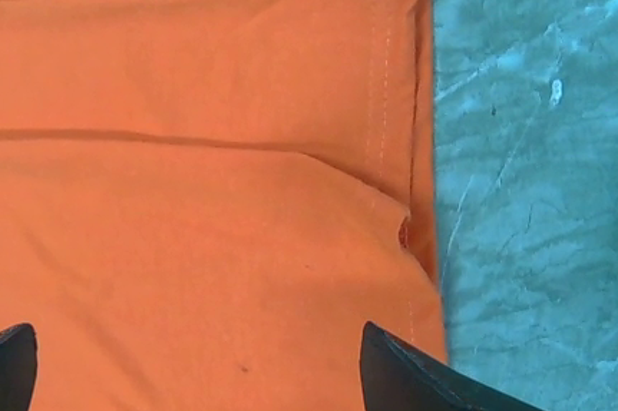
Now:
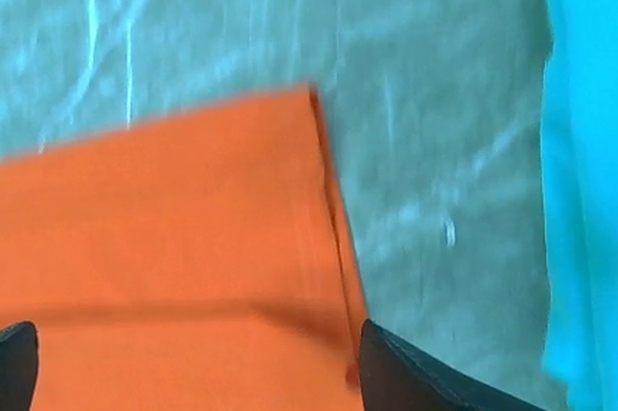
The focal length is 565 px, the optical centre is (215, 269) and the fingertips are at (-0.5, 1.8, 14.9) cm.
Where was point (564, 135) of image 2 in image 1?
out of view
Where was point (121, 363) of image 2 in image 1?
[142, 199]
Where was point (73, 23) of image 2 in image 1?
out of view
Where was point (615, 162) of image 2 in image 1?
out of view
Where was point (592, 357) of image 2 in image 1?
out of view
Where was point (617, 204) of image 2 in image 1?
out of view
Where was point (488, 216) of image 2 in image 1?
[609, 71]
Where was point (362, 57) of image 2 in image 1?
out of view
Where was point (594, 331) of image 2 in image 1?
out of view
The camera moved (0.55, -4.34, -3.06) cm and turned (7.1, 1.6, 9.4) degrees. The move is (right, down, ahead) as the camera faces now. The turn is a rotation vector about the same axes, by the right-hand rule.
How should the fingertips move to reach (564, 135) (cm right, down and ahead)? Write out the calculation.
Match in image 1: out of view, so can't triangulate
Estimated depth ≈ 21.5 cm
Right of the camera ≈ 13.5 cm
Down from the camera ≈ -5.2 cm
From the fingertips = (right, down, depth) - fingertips = (13.5, -5.2, 21.5) - (-0.5, 1.8, 14.9) = (14.0, -7.0, 6.6) cm
Between the fingers? no
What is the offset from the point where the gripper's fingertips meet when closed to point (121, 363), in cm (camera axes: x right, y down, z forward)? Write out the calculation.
Match in image 1: (142, 199)
Lens distortion: small
Without the rotation = (142, 199) rotated by (-7.1, -1.6, -9.4) degrees = (122, 283)
Shift in y = 283 - 363 = -80 px
Pixels from centre = 283 - 269 = 14 px
Depth = (focal length * move down - pixels from centre * move ahead) / shift = (565 * (-4.34) - 14 * (-3.06)) / (-80) = (-2452.1 - (-42.84)) / (-80) = -2409.26 / (-80) = 30.1 cm
Right of the camera = (x - centre x) * depth / focal length = (121 - 215) * 30.1 / 565 = -5.0 cm
Down from the camera = (y - centre y) * depth / focal length = (363 - 269) * 30.1 / 565 = 5.0 cm
From the fingertips = (right, down, depth) - fingertips = (-5.0, 5.0, 30.1) - (-0.5, 1.8, 14.9) = (-4.5, 3.2, 15.2) cm
Between the fingers? no
